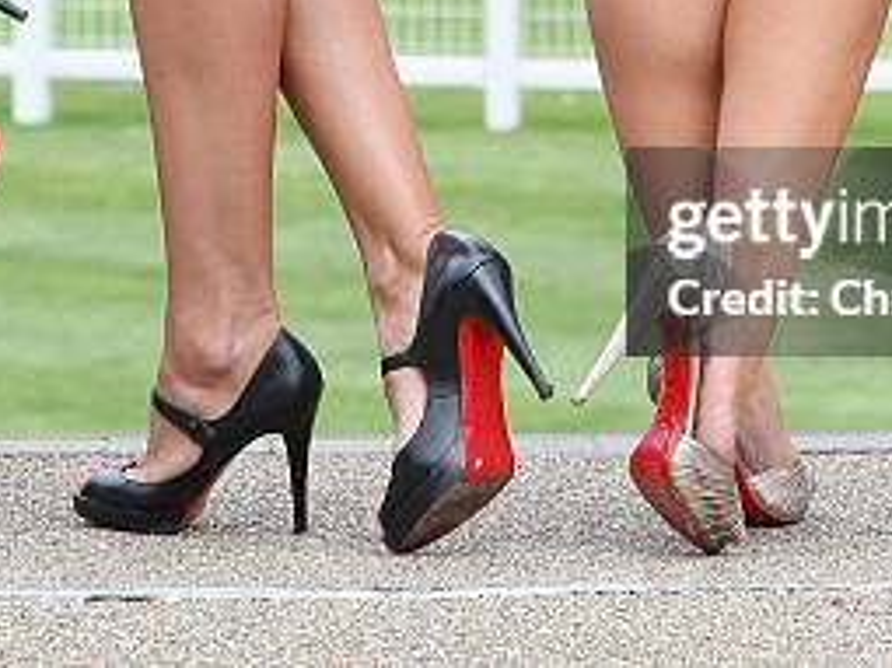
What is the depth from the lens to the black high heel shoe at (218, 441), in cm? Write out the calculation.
Edge pixels: (73, 497), (307, 495)
Physical span parallel to the image plane ≈ 21.5 cm
Span in the image = √((307 − 73)² + (497 − 495)²) = 234 px
Focal length ≈ 4450 px
Depth = focal length × physical span ÷ span in the image = 4450 × 21.5 ÷ 234 = 408.9 cm
